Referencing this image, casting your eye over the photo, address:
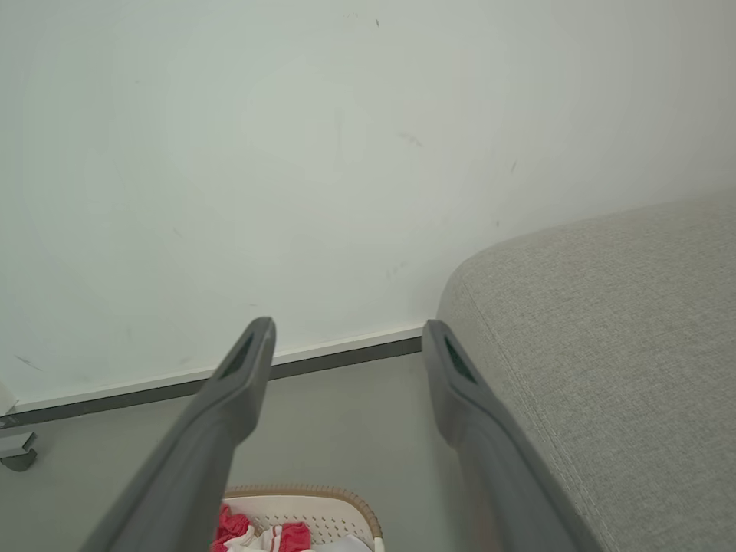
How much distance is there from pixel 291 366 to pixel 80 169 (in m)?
0.529

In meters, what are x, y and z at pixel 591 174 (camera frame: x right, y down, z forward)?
(0.379, -0.173, 0.656)

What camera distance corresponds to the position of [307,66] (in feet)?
1.831

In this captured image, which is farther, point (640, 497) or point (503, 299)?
point (503, 299)

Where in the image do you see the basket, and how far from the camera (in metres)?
[323, 506], 0.424 metres

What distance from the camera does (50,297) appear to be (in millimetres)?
700

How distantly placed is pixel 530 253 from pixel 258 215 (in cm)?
45.1

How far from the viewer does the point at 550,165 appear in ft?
2.118

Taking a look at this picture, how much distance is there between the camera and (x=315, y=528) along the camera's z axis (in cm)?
44.3

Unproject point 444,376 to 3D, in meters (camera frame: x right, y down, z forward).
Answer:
(0.017, 0.023, 0.084)

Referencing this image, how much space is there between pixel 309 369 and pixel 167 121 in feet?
1.773

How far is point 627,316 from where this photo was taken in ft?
0.906

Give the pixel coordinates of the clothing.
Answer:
(262, 537)

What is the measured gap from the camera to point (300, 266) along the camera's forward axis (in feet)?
2.312

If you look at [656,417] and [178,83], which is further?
[178,83]

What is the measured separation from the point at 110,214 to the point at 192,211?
145 mm

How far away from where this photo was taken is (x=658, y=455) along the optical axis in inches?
7.65

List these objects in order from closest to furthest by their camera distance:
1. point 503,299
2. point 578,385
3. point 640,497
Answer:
point 640,497, point 578,385, point 503,299

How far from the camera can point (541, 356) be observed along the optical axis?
0.285m
